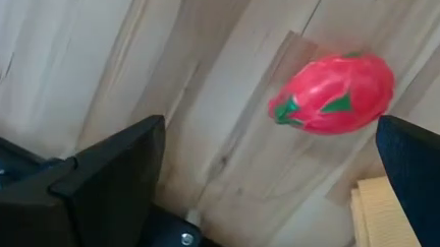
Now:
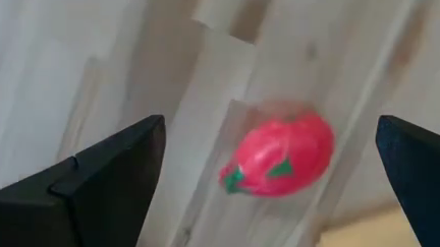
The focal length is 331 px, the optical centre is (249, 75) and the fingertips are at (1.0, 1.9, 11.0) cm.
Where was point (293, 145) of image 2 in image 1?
[355, 81]
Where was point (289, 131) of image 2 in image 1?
[352, 67]
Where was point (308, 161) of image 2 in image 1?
[366, 100]
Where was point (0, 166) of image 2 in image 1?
[49, 71]
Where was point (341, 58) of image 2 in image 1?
out of view
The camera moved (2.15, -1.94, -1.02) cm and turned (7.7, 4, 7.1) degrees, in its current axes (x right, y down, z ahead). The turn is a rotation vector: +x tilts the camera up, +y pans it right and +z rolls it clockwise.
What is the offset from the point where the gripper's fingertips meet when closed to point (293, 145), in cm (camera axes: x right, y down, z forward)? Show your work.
Same point in image 1: (355, 81)
Lens distortion: small
Corrected for the turn = (355, 81) rotated by (-7.7, -4, -7.1) degrees = (334, 114)
Parallax in x = 334 - 293 = 41 px
Pixels from centre = 334 - 249 = 85 px
Depth = (focal length * move right - pixels from centre * move ahead) / parallax = (331 * 2.15 - 85 * (-1.02)) / 41 = (711.65 - (-86.7)) / 41 = 798.35 / 41 = 19.5 cm
Right of the camera = (x - centre x) * depth / focal length = (293 - 249) * 19.5 / 331 = 2.6 cm
Down from the camera = (y - centre y) * depth / focal length = (145 - 75) * 19.5 / 331 = 4.1 cm
Offset = (right, down, depth) - fingertips = (2.6, 4.1, 19.5) - (1.0, 1.9, 11.0) = (1.6, 2.2, 8.5) cm
Between the fingers? no
